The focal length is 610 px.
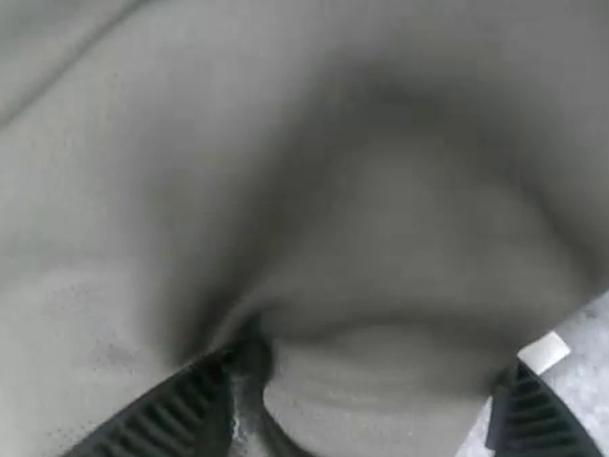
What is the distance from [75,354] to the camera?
135 mm

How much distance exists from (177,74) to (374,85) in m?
0.04

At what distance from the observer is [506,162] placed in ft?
0.38

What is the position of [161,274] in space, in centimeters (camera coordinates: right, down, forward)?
(-3.0, 0.9, 12.6)

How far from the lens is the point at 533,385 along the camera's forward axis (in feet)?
0.36

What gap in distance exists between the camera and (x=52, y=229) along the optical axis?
5.07 inches

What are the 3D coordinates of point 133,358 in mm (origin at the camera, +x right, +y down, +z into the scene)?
(-37, 28, 132)

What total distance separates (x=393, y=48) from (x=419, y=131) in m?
0.02

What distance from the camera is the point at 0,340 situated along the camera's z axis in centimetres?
13.8

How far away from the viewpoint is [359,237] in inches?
4.76

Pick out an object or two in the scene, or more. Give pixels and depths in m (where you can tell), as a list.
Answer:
- small white tag (543, 352)
- dark olive shirt (256, 135): 0.116 m

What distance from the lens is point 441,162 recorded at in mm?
117

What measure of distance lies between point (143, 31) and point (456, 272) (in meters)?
0.07

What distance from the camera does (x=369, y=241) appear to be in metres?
0.12

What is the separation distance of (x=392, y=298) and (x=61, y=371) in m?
0.08
